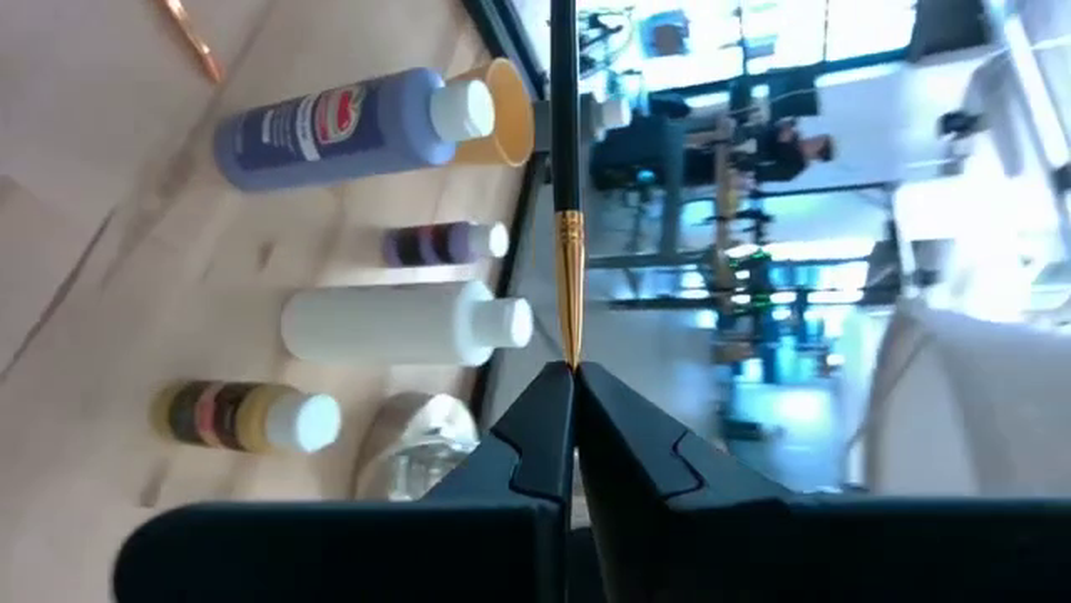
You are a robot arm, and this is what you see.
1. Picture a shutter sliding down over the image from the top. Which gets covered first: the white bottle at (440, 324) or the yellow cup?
the yellow cup
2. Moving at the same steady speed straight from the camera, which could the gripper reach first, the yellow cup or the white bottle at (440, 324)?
the white bottle
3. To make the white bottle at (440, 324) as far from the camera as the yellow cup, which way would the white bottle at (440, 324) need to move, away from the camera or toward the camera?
away from the camera
